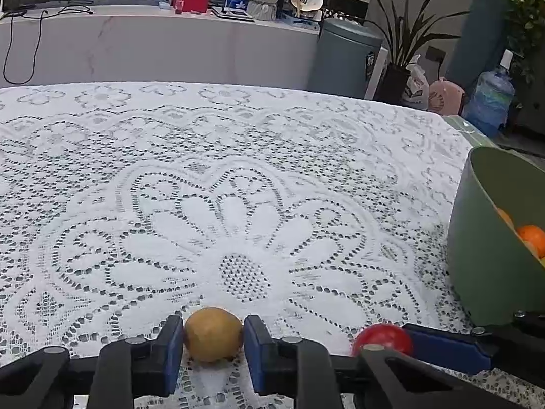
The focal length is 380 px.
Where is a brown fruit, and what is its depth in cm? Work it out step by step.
Pixel: (211, 330)
Endpoints: (213, 307), (213, 361)
Size in pixels = 361 - 307 = 54 px
Actual size ≈ 2.4 cm
Distance = focal length × actual size / size in pixels = 380 × 2.4 / 54 = 16.9 cm
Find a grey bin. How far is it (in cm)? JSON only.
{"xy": [347, 48], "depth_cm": 122.6}
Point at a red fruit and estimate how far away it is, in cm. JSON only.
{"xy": [390, 336], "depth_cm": 16.6}
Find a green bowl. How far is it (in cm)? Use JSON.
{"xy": [496, 275], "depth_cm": 16.6}
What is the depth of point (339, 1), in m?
1.531
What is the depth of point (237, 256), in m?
0.224
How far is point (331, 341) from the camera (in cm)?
18.8
